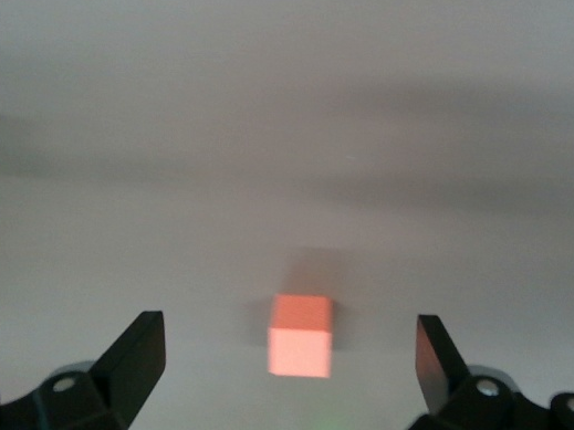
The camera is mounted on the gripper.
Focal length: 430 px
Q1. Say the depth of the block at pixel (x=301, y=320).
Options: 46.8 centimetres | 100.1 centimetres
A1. 46.8 centimetres

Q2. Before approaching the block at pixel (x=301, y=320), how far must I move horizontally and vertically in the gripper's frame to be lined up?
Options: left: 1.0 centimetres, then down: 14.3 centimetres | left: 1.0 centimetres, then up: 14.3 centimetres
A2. left: 1.0 centimetres, then down: 14.3 centimetres

